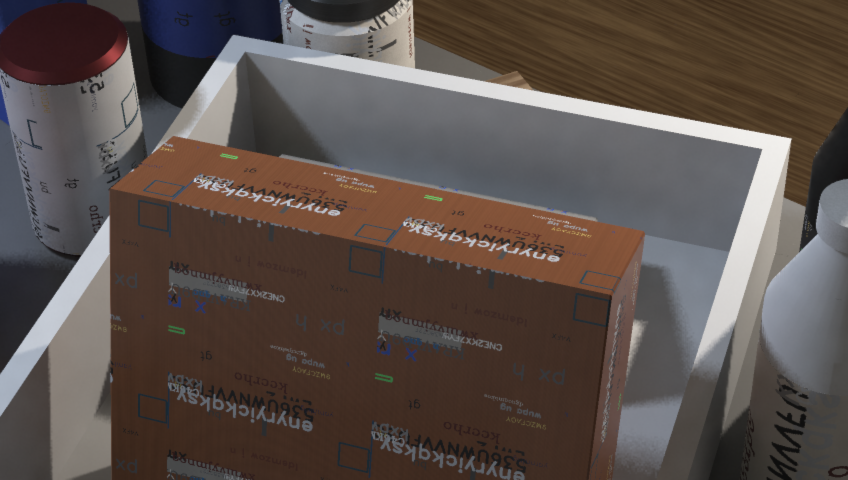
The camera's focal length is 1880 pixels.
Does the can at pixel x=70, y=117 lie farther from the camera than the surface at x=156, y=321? Yep
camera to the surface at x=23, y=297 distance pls About 97.1cm
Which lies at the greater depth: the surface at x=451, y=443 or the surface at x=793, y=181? The surface at x=793, y=181
